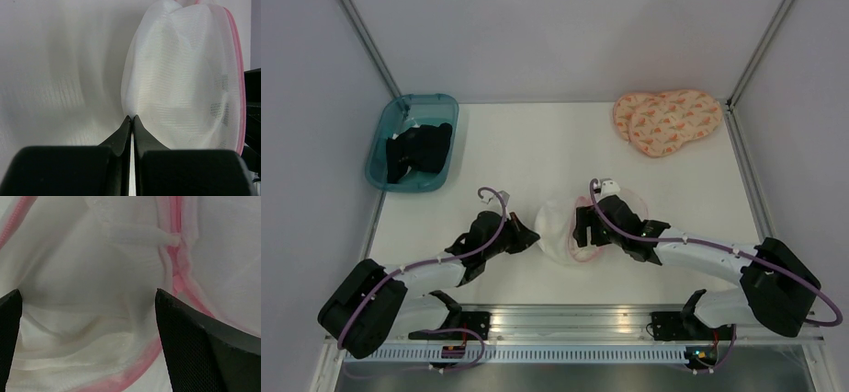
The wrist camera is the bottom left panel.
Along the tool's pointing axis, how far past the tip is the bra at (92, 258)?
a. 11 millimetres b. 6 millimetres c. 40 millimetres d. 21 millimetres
d. 21 millimetres
